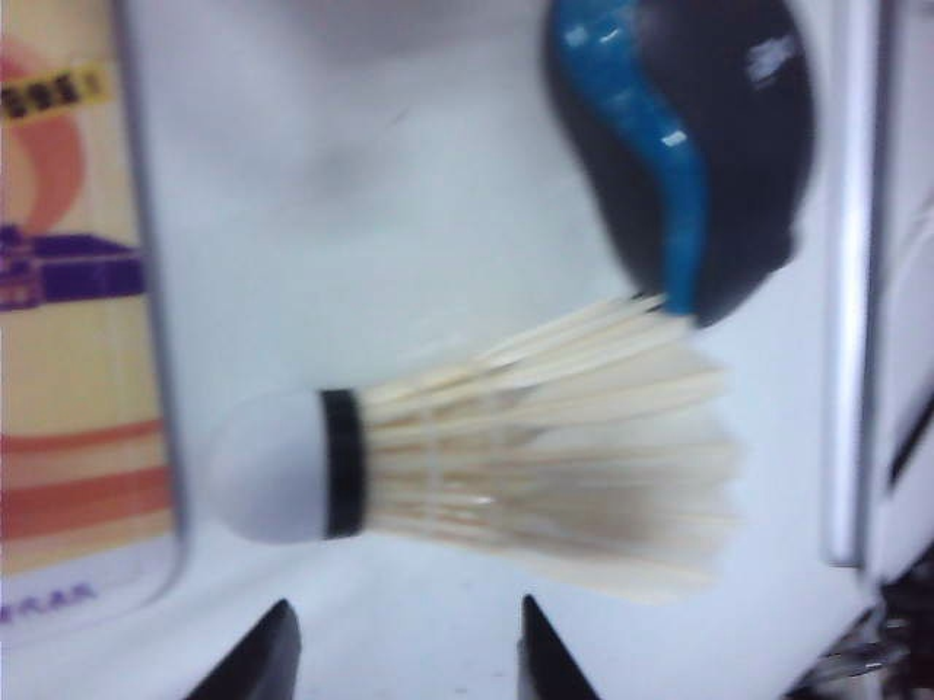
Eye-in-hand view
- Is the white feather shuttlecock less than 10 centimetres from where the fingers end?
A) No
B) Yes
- B
